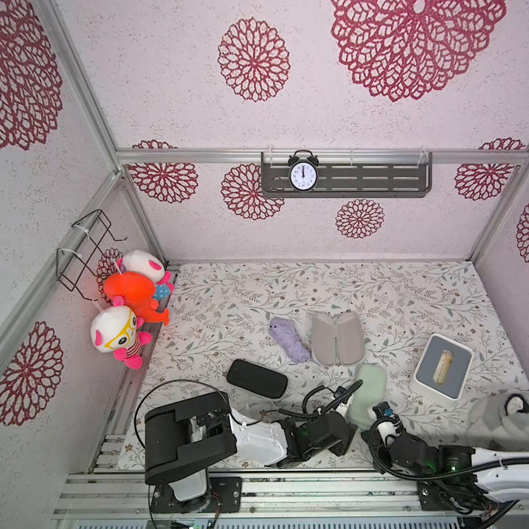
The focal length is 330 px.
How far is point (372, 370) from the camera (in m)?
0.921
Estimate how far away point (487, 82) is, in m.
0.821
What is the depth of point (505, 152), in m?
0.959
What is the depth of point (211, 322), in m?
1.072
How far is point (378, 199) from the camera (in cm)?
109.5
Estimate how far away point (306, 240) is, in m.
1.218
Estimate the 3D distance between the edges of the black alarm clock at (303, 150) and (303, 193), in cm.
12.4
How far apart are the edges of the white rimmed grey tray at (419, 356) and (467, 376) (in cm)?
13.7
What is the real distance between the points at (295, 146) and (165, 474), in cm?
84.6
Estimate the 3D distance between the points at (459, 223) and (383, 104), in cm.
52.1
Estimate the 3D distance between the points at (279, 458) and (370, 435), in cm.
27.7
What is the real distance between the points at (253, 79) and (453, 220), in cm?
78.5
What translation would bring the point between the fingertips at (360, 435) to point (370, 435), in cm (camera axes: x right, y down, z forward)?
1.6, -2.3, -5.0
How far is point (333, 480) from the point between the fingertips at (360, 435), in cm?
12.4
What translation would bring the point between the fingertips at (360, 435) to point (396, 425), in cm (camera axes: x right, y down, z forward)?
6.1, -6.9, -10.8
